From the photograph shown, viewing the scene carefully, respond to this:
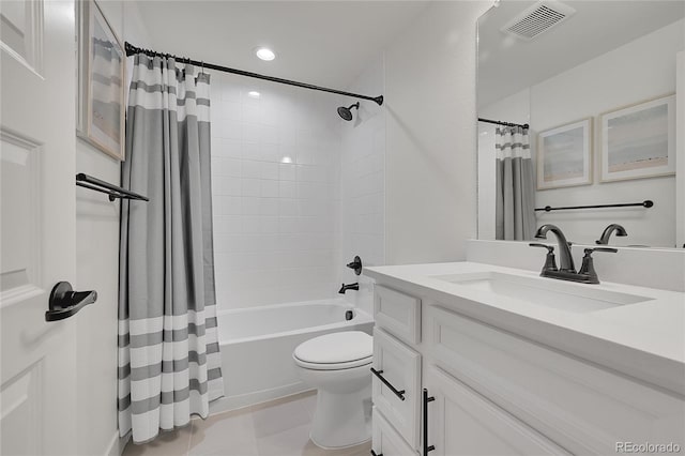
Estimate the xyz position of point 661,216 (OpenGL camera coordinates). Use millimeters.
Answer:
(892, 31, -826)

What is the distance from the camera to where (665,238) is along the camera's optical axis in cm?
82

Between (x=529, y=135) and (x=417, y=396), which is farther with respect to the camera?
(x=529, y=135)

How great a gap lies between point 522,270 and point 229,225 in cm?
215

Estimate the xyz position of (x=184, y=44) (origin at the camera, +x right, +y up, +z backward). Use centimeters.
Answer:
(-108, 126, -203)

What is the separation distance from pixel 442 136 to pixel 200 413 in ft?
6.55

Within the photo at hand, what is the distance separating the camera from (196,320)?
164 cm

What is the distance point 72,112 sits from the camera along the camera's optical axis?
645 millimetres

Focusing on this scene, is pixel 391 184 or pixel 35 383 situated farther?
pixel 391 184

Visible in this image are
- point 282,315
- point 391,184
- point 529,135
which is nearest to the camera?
point 529,135

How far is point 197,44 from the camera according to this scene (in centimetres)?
203

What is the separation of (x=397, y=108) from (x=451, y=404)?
5.73 ft

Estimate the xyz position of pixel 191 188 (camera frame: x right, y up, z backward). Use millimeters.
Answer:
(-847, 219, -1655)

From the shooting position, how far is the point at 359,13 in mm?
1729

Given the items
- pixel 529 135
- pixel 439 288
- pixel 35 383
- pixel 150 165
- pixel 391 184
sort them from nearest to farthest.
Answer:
1. pixel 35 383
2. pixel 439 288
3. pixel 529 135
4. pixel 150 165
5. pixel 391 184

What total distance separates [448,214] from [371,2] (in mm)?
1252

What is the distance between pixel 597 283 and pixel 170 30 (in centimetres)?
252

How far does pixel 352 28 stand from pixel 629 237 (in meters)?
1.81

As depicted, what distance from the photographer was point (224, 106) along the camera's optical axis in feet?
8.20

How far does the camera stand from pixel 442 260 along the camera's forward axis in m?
1.55

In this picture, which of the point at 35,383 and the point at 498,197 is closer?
the point at 35,383

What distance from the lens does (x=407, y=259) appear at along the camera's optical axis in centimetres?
187

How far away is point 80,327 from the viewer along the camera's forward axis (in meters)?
1.06
